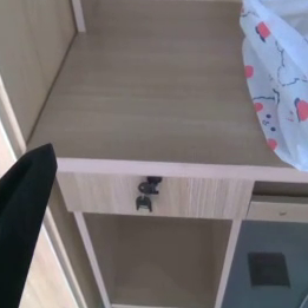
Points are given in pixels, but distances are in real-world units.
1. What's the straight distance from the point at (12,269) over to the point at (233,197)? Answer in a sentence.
It comes to 49.6 cm.
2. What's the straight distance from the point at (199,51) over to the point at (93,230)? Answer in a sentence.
It comes to 37.6 cm.
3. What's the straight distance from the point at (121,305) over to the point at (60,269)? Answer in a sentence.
It comes to 26.8 cm.
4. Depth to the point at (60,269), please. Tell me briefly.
Close to 75.0 cm.
